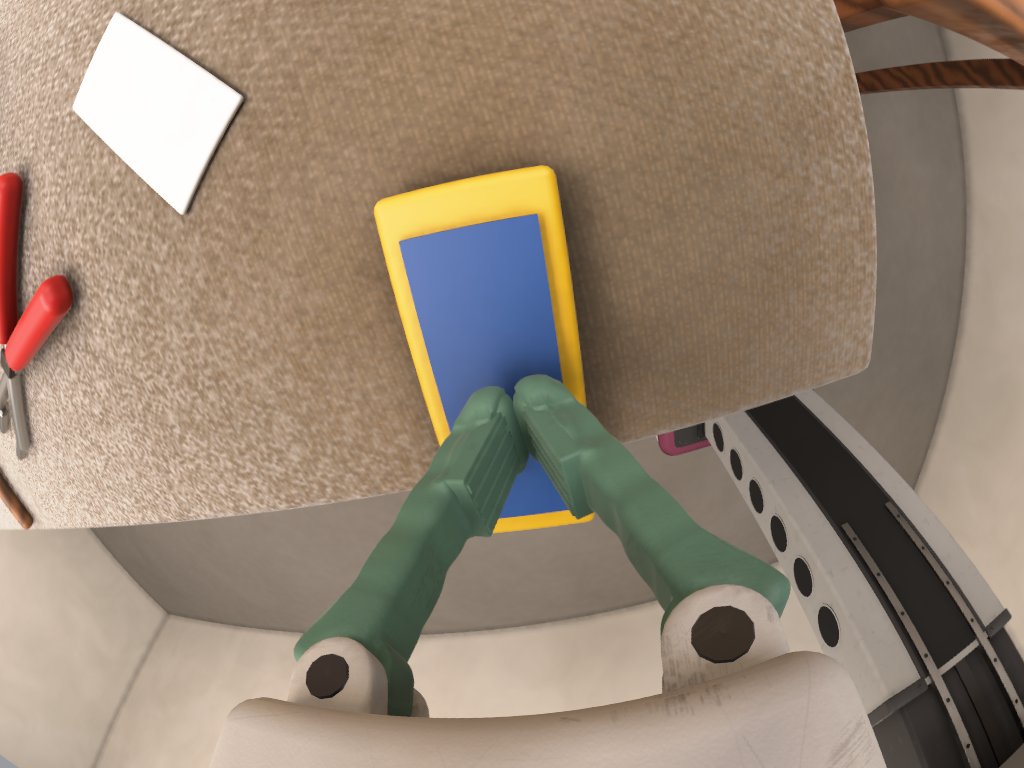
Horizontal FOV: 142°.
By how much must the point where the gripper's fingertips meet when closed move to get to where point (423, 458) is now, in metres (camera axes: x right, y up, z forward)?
(-0.045, -0.025, 0.056)

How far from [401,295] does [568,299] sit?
56mm

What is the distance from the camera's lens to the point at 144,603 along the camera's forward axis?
68.46 inches

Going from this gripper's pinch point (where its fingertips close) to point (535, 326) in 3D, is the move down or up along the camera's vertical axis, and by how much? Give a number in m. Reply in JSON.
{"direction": "up", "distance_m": 0.030}

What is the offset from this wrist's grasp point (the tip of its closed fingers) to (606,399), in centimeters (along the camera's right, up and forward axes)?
(3.8, 0.4, 3.9)

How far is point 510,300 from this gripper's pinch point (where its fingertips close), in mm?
38

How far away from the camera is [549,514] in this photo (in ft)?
0.580

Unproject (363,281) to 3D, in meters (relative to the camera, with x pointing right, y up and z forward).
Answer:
(-0.058, 0.040, 0.152)

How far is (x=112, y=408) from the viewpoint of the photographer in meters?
0.184

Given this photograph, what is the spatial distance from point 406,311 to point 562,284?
0.053 m

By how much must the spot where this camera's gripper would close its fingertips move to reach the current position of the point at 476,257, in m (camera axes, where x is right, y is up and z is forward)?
(-0.014, 0.050, -0.012)

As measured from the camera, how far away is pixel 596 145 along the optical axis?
0.128m

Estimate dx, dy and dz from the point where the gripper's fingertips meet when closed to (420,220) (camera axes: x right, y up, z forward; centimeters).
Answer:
(-3.2, 6.2, -1.4)

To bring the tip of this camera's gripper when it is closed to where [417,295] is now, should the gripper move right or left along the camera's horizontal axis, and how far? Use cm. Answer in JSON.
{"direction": "left", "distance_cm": 3.4}

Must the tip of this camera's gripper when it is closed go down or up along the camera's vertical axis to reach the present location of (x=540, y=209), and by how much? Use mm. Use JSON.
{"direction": "up", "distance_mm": 65}

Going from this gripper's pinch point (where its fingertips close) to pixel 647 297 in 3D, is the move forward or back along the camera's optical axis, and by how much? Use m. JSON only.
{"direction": "forward", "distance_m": 0.018}

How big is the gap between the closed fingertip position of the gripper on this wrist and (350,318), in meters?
0.082

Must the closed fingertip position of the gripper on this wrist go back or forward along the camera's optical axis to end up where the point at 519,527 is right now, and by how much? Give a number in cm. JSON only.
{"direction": "forward", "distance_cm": 4.6}

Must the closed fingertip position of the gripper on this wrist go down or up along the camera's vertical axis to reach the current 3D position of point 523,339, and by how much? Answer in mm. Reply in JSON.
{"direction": "up", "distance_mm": 26}

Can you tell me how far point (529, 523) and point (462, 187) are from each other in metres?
0.141
